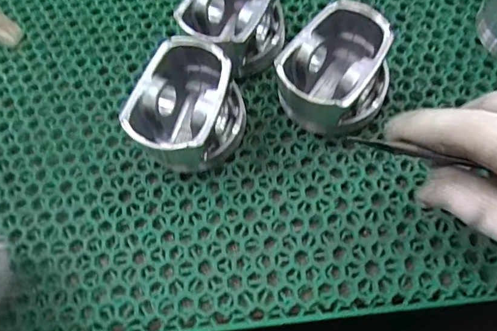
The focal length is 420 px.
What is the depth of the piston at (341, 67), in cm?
28.0
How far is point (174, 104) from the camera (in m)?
0.252
